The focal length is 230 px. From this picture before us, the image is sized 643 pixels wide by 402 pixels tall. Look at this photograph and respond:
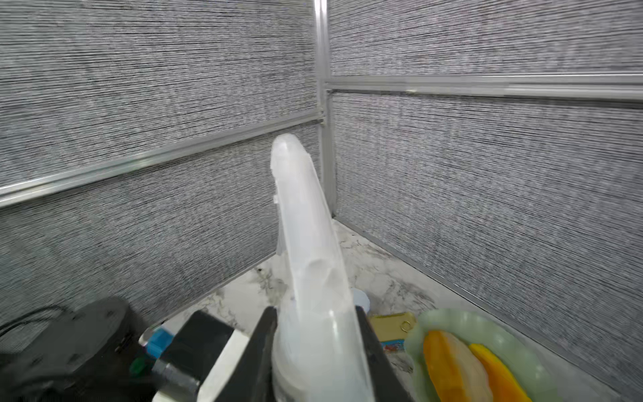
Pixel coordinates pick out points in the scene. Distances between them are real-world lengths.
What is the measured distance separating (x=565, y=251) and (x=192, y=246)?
0.836 meters

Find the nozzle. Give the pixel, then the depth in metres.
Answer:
(306, 243), 0.093 metres

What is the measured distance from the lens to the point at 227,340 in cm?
10.8

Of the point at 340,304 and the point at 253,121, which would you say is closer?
the point at 340,304

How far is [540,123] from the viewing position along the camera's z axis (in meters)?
0.376

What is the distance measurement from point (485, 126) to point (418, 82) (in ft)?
0.537

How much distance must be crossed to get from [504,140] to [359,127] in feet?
1.196

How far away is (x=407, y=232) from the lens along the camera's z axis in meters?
0.681

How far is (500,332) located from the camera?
453mm

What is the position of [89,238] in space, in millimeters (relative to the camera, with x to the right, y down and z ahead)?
(-496, 89, 496)

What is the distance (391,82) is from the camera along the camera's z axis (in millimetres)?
554

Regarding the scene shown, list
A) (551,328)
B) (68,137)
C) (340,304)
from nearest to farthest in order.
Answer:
(340,304)
(68,137)
(551,328)

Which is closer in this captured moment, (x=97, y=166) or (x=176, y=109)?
(x=97, y=166)

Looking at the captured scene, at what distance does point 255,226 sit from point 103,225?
0.376 metres

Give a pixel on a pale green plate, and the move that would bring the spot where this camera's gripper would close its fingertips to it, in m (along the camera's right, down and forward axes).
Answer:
[418,334], offset (0.207, 0.206, 0.350)

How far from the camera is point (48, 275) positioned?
18.64 inches

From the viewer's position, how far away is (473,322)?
47.8 centimetres

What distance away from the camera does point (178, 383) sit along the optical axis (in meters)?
0.095

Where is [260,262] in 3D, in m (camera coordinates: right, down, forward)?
(-0.171, 0.200, 0.724)
